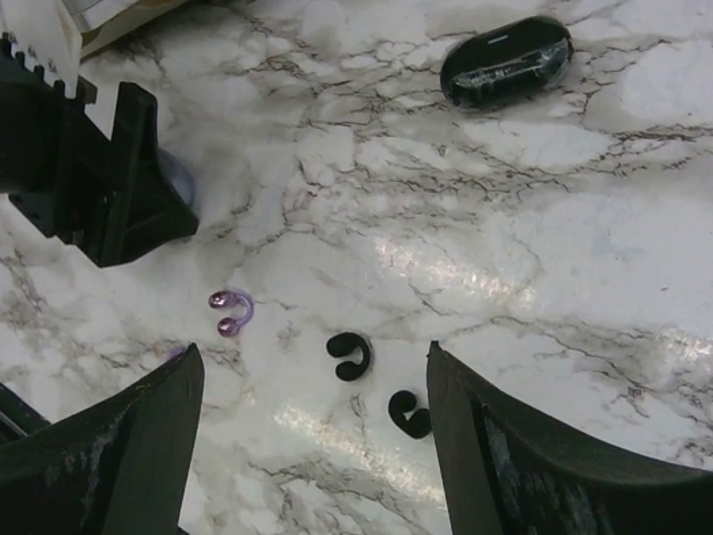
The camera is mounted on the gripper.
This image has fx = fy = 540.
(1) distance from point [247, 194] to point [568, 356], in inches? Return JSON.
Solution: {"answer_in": 8.7}
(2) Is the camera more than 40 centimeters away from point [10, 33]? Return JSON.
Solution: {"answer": false}
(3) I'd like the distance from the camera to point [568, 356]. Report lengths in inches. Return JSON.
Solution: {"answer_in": 10.1}
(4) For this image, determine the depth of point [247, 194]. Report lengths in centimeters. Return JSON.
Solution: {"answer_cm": 35.7}
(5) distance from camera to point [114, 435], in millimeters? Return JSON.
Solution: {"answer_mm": 87}
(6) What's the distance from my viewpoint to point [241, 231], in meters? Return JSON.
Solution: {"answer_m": 0.353}
